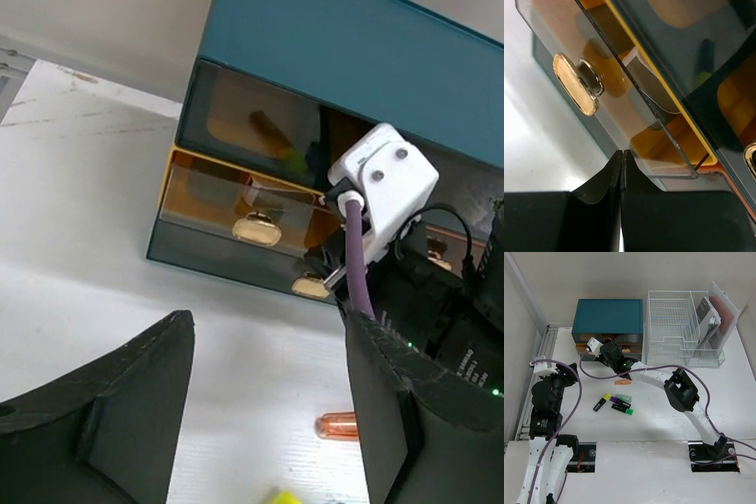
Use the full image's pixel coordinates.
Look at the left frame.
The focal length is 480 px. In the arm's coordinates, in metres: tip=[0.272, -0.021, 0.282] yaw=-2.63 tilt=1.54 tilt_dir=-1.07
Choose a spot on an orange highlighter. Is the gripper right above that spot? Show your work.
Orange highlighter: at (337, 427)
Spot straight below the gripper: (143, 502)
Error right in the image ≈ 0.161 m
Error up in the image ≈ 0.072 m
Image right, in the arm's axes = (cos(yaw), sin(yaw)) = (cos(-2.63), sin(-2.63)) = (-0.872, -0.490)
Image up, in the arm's axes = (-sin(yaw), cos(yaw)) = (0.490, -0.872)
Move = error right × image right + error up × image up = 0.161 × (-0.872, -0.490) + 0.072 × (0.490, -0.872) = (-0.105, -0.142) m
New position = tip + move = (0.272, -0.021) + (-0.105, -0.142) = (0.167, -0.163) m
Length of the move = √((-0.105)² + (-0.142)²) = 0.177 m
Lined up (within 0.02 m)? 0.177 ≥ 0.02, so no
